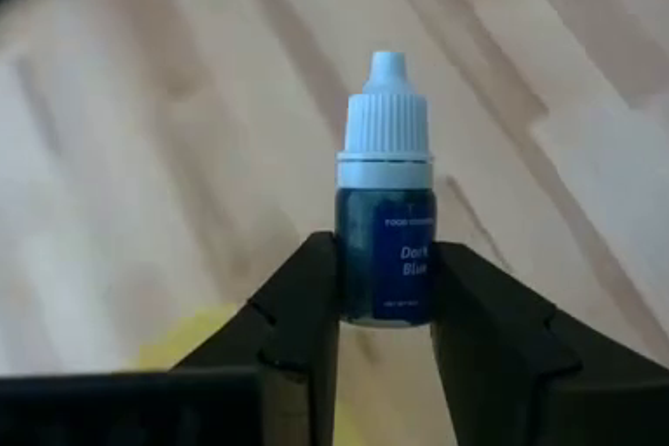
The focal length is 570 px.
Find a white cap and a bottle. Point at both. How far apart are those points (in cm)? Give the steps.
White cap: pixel (387, 157), depth: about 9.8 cm
Bottle: pixel (387, 197), depth: about 9.6 cm
Offset across the image: about 0.7 cm
Depth offset = 9.8 - 9.6 = 0.2 cm
Straight-line distance = sqrt(offset across the image^2 + depth offset^2) = sqrt(0.7^2 + 0.2^2) = 0.7 cm
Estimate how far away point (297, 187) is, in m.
0.314
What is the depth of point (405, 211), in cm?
9.6
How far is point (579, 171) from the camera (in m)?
0.268
